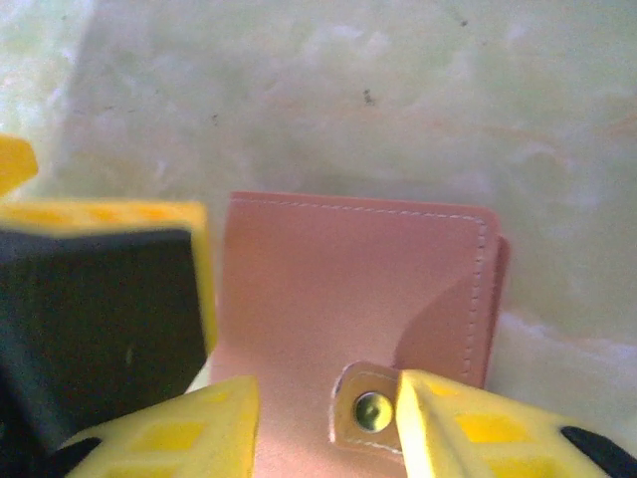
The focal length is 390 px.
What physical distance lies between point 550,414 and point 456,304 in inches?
1.10

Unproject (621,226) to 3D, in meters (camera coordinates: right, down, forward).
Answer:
(0.069, -0.003, 0.088)

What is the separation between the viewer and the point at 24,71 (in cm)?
16.7

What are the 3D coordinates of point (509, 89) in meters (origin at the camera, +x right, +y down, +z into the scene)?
(0.047, -0.038, 0.096)

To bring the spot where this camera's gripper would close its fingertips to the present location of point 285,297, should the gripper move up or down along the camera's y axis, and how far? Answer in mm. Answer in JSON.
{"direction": "up", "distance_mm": 21}

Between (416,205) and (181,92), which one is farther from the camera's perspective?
(181,92)

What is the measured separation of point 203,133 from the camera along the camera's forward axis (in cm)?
13.2

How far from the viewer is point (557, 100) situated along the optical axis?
92 mm

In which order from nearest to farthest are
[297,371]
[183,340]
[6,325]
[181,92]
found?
[6,325] → [183,340] → [297,371] → [181,92]

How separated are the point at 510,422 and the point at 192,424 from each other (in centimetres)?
5.8

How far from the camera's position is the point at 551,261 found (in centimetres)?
9.4

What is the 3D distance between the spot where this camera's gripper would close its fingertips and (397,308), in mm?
26

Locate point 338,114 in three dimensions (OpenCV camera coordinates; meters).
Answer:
(0.005, -0.037, 0.113)

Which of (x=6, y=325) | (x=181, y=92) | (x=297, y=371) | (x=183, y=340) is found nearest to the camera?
(x=6, y=325)

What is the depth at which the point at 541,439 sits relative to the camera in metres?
0.061

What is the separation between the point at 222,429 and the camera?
0.220 ft

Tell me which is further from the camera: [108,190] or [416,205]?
[108,190]

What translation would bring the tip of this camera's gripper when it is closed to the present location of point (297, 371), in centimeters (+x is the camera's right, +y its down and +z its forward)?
(-0.8, -0.1, 1.2)

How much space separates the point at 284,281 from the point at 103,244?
52 millimetres

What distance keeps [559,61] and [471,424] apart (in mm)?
85

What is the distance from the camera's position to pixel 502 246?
0.096m

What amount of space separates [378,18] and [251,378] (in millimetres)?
102

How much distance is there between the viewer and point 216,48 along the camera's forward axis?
0.425ft

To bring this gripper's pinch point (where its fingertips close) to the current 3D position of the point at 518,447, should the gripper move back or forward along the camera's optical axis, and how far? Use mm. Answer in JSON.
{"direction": "back", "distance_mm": 34}

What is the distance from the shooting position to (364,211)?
0.316 ft

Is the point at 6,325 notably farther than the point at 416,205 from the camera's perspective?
No

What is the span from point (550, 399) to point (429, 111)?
0.079 meters
